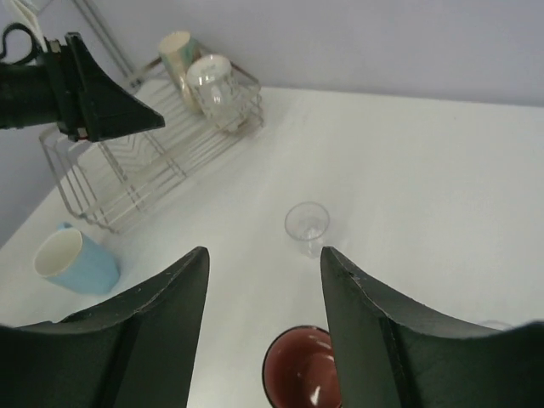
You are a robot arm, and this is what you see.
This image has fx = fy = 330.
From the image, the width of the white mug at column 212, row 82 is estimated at 85 mm.
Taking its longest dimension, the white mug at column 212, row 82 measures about 149 mm.
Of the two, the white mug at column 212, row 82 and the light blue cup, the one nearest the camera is the light blue cup.
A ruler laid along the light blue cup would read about 124 mm.
